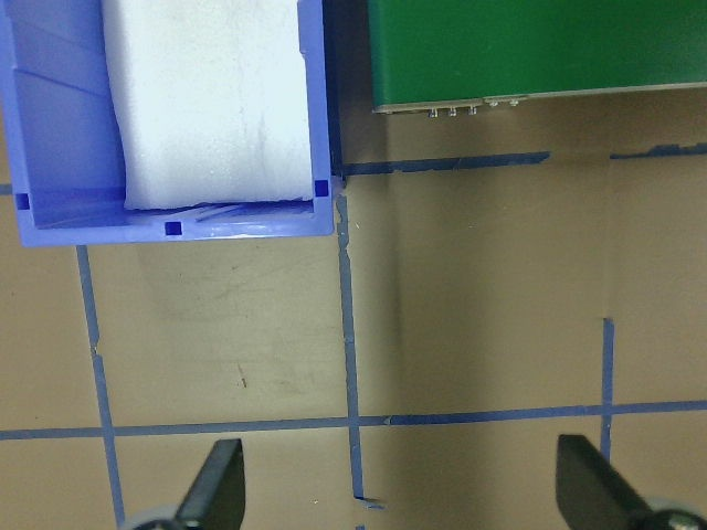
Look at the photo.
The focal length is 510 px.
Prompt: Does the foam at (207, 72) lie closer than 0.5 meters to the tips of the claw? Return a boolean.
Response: true

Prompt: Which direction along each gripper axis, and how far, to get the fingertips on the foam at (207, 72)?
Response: left 0.134 meters; up 0.184 meters; forward 0.271 meters

